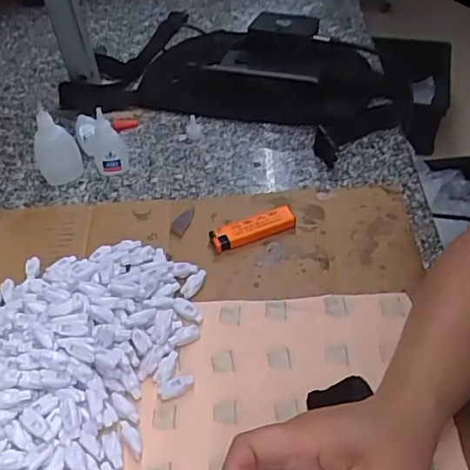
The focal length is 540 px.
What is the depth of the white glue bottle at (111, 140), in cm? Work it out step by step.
Endpoints: (100, 107), (107, 175)
Physical size ≈ 7.2 cm
Apparent size = √((107 − 100)² + (175 − 107)²) = 68 px
Distance = focal length × physical size / apparent size = 540 × 7.2 / 68 = 57.2 cm
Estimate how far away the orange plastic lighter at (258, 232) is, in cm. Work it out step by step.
Endpoints: (210, 242), (293, 214)
Physical size ≈ 8.3 cm
Apparent size = √((293 − 210)² + (242 − 214)²) = 88 px
Distance = focal length × physical size / apparent size = 540 × 8.3 / 88 = 50.9 cm
